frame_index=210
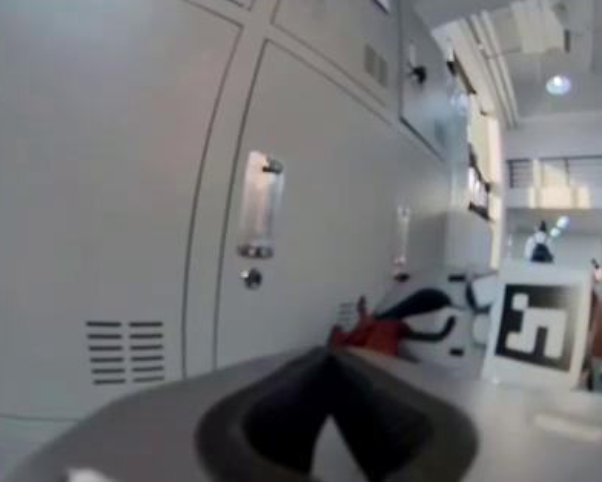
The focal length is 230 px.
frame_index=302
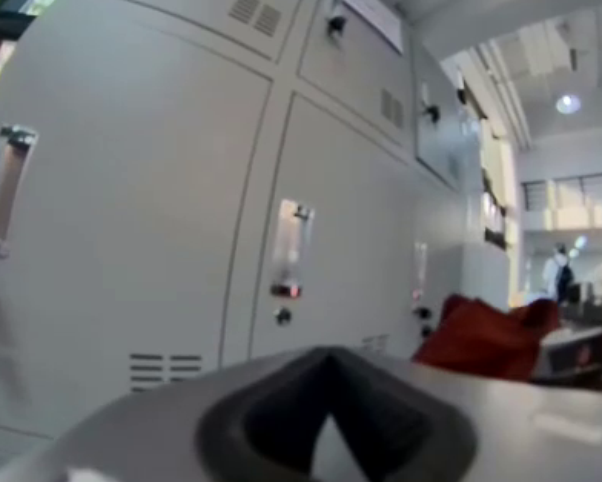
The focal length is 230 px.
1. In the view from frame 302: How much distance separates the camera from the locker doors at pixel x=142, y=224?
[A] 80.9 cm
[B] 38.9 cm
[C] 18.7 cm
[C]
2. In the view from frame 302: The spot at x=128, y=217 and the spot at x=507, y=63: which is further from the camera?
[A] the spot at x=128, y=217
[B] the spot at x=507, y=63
[B]
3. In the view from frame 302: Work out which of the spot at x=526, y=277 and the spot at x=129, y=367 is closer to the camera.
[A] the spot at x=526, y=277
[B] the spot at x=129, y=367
[B]
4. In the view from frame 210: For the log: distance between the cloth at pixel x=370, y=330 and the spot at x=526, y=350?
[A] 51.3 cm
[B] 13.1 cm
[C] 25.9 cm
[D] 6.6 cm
[B]
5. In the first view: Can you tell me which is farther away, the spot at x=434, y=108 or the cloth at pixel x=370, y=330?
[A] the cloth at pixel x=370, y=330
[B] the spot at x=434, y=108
[B]
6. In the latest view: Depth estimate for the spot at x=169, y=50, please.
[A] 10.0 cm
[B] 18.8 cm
[B]
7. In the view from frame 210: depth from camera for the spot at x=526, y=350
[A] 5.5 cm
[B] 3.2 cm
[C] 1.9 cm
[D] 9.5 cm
[D]
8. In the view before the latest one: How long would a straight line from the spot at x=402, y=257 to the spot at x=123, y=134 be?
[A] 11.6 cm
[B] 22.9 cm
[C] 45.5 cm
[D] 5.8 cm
[C]
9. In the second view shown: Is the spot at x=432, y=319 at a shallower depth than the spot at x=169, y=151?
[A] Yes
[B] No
[B]
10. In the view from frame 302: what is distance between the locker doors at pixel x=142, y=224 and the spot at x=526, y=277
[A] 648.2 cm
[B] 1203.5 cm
[A]
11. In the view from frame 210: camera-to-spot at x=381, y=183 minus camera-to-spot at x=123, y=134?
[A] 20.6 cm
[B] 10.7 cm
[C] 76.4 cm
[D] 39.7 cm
[A]
